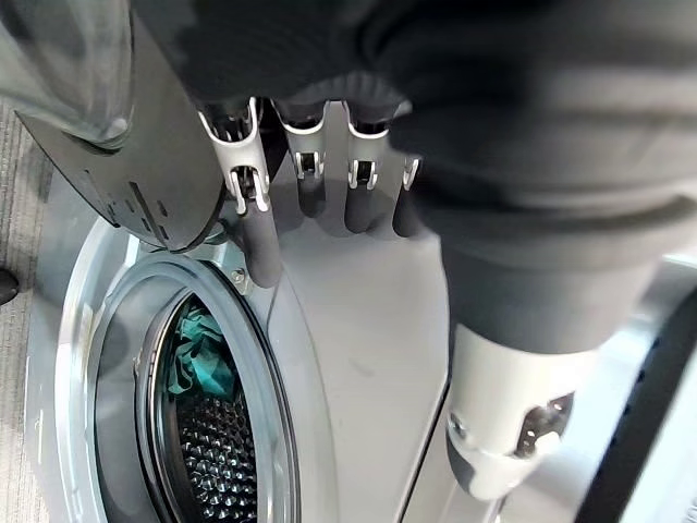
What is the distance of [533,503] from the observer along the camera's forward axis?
0.135 meters

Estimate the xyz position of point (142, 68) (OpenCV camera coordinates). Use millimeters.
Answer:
(-96, -96, 154)

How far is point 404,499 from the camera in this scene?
16.4 cm

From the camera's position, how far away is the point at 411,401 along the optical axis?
16.6 centimetres

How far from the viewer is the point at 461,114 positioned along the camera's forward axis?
0.053 m

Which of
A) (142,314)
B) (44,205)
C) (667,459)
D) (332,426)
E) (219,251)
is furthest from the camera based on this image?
(44,205)

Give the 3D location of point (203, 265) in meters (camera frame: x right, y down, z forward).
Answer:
(-0.112, -0.011, 0.252)

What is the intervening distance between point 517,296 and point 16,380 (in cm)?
79.3

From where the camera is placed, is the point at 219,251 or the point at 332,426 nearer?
the point at 332,426

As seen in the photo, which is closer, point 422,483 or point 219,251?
point 422,483

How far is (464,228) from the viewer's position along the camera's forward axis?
0.063m

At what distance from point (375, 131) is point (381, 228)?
0.062m

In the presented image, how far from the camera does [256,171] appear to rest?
12.9 centimetres

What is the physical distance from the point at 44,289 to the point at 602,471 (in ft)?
2.249

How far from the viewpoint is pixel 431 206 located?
66mm

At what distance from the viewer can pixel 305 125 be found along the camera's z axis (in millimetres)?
123

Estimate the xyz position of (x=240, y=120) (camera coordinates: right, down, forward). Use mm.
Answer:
(-35, -49, 105)

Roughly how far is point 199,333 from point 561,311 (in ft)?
1.536

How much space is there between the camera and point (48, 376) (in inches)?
19.68

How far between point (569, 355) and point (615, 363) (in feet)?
0.255

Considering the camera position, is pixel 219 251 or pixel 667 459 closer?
pixel 667 459

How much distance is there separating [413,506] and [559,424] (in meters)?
0.111

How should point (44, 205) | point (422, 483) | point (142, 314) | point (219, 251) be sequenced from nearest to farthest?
point (422, 483) < point (219, 251) < point (142, 314) < point (44, 205)
